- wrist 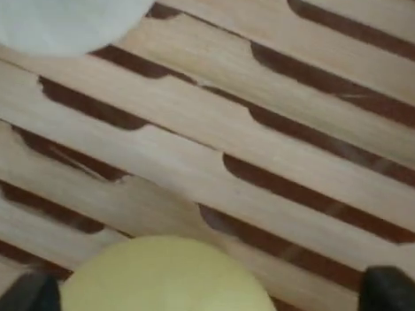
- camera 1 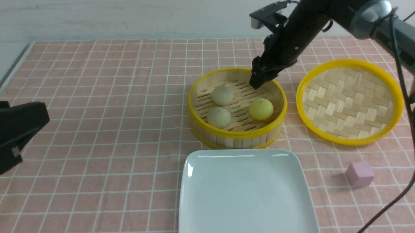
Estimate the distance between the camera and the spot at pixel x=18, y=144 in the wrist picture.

20.7cm

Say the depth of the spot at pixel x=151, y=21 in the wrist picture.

20.3cm

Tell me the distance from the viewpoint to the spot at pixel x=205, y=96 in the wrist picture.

20.3cm

